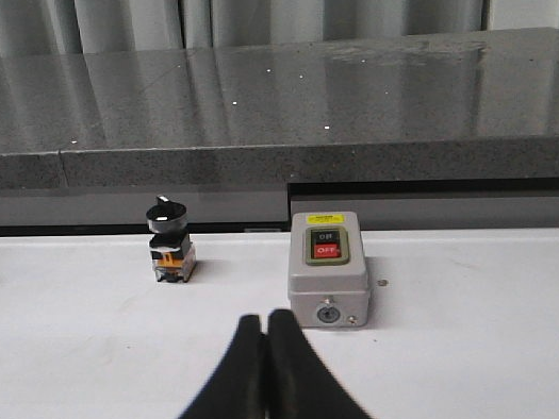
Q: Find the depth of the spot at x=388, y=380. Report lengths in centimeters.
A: About 34.7 cm.
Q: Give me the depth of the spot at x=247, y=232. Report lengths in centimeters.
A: About 54.4 cm.
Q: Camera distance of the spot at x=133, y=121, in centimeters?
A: About 59.4 cm.
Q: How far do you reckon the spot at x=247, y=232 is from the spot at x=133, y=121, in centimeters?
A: About 18.8 cm.
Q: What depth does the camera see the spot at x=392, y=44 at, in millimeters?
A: About 948 mm.
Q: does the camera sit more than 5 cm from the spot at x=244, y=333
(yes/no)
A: Yes.
